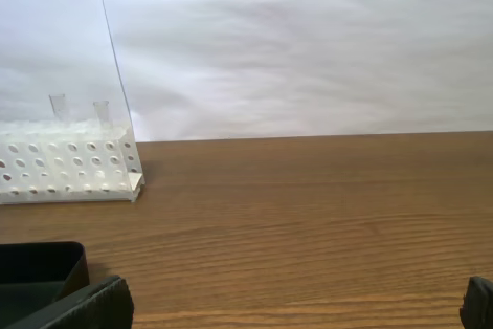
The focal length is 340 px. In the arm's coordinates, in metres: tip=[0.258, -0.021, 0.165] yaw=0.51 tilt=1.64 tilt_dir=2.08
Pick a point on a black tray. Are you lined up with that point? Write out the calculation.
Black tray: pixel (23, 276)
Where the gripper would land, going straight down: below the picture
Offset right in the picture ≈ -0.264 m
Offset up in the picture ≈ 0.145 m
Picture right, in the arm's axes = (cos(yaw), sin(yaw)) = (cos(0.51), sin(0.51)) = (0.873, 0.488)
Picture up, in the arm's axes = (-sin(yaw), cos(yaw)) = (-0.488, 0.873)
Move = offset right · picture right + offset up · picture up = -0.264 · (0.873, 0.488) + 0.145 · (-0.488, 0.873) = (-0.301, -0.002) m
New position = tip + move = (0.258, -0.021) + (-0.301, -0.002) = (-0.043, -0.023) m
Length of the move = √((-0.301)² + (-0.002)²) = 0.301 m
Lined up (within 0.02 m)? 0.301 ≥ 0.02, so no
